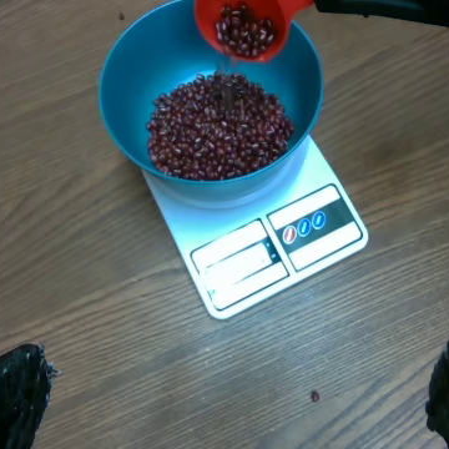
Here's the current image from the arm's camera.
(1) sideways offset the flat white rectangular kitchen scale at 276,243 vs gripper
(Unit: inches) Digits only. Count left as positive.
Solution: -1.0
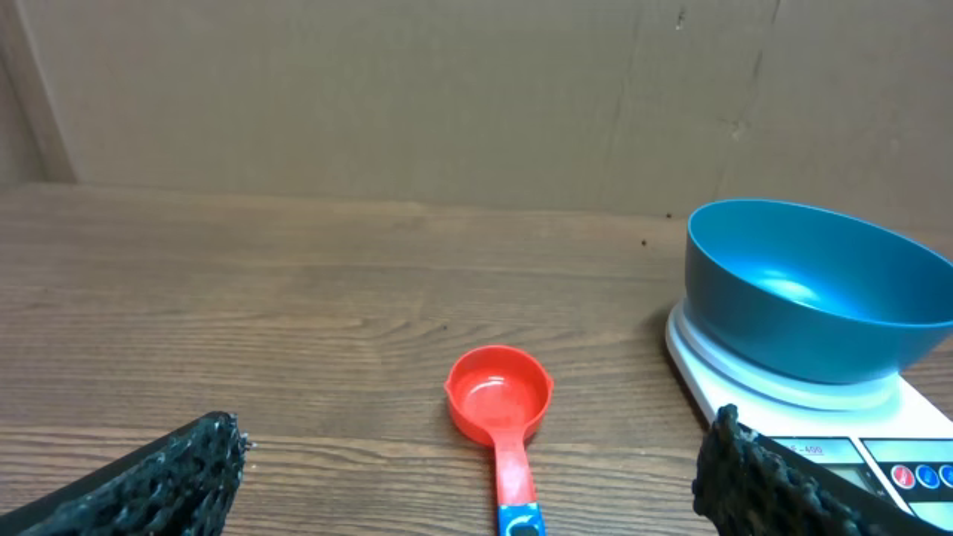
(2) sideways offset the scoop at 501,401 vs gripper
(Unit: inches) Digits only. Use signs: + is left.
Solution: -0.6
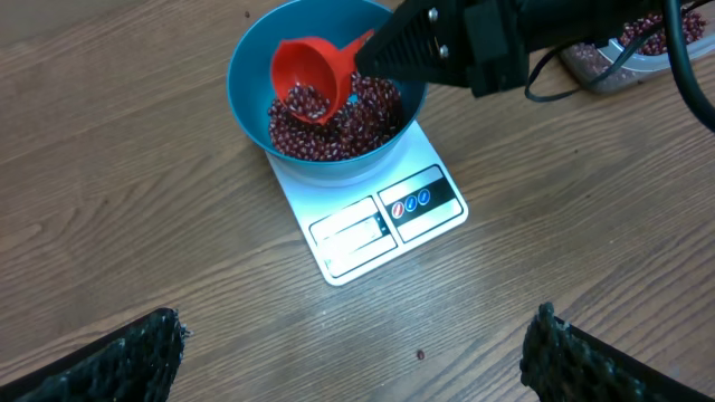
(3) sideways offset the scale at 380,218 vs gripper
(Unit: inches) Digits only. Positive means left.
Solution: -0.8
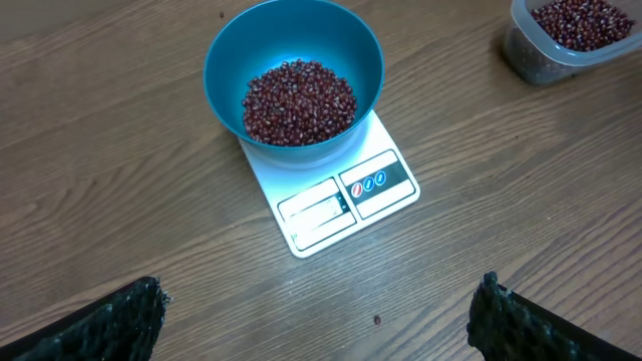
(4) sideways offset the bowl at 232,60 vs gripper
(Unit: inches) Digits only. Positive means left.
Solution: 3.7
